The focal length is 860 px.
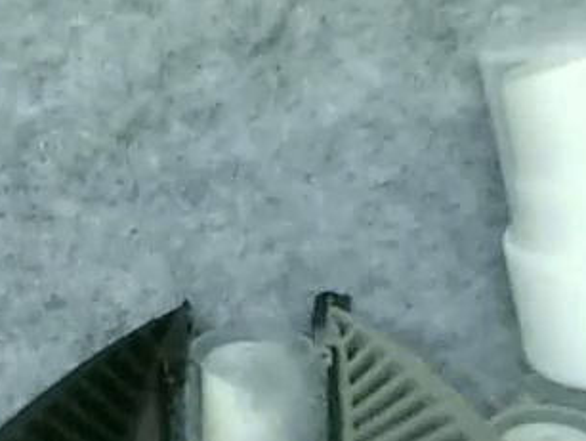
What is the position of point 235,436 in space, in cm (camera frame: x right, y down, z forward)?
(-0.8, 2.9, 11.7)

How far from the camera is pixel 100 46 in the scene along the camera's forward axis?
0.10 metres

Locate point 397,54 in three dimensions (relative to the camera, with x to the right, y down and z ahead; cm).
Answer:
(1.2, -2.0, 10.3)

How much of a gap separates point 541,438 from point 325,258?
0.04 m

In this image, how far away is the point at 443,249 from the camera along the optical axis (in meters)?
0.11

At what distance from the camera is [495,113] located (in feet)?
0.33

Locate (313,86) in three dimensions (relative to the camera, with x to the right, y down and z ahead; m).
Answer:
(0.003, -0.016, 0.105)

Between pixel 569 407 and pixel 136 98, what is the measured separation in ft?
0.23

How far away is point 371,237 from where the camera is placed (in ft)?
0.37

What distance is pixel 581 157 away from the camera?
0.09m

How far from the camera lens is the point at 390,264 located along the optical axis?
11.4 centimetres

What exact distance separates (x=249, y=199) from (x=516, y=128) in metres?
0.03

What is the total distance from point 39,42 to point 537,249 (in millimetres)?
64

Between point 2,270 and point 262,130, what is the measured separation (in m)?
0.04

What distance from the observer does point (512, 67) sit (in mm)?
98

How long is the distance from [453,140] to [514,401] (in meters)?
0.04

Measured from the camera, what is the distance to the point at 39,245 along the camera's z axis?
0.11 m

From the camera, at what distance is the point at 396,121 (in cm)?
10.6
